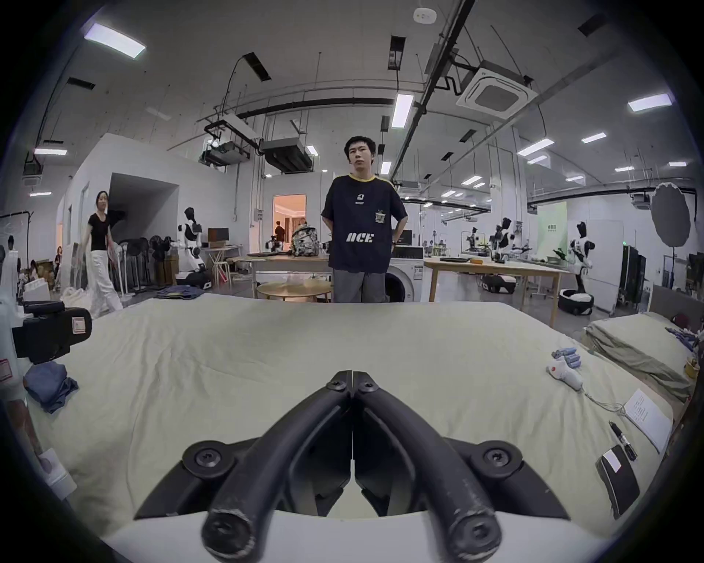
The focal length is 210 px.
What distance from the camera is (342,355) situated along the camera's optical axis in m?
0.529

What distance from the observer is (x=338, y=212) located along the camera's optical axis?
1.269 m

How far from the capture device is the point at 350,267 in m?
1.262

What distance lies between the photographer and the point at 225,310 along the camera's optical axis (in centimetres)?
79.7

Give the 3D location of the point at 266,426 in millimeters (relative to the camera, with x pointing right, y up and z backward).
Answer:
(-146, -245, -279)

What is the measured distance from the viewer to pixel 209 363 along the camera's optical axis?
16.48 inches

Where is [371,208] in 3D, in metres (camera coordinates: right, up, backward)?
(0.126, 0.471, -1.281)

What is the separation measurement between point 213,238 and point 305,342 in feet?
17.595

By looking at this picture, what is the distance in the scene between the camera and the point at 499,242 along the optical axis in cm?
353.3

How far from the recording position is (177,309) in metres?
0.711

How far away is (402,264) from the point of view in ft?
4.796

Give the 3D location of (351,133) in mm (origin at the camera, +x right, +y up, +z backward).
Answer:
(-29, 5075, -5966)

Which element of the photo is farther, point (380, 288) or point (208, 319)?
point (380, 288)

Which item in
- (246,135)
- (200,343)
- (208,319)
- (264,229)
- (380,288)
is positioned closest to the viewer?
(200,343)

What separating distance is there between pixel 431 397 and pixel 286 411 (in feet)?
0.926

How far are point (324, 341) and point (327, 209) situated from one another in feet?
3.161

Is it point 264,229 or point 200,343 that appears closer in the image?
point 200,343

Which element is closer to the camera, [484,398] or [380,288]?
[484,398]

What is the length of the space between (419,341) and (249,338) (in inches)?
20.73

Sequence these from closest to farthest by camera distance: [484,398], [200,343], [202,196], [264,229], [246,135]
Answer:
[484,398]
[200,343]
[246,135]
[202,196]
[264,229]

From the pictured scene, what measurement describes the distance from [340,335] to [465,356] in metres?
0.384

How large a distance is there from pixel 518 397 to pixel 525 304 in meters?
3.642

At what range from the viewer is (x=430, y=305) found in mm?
954
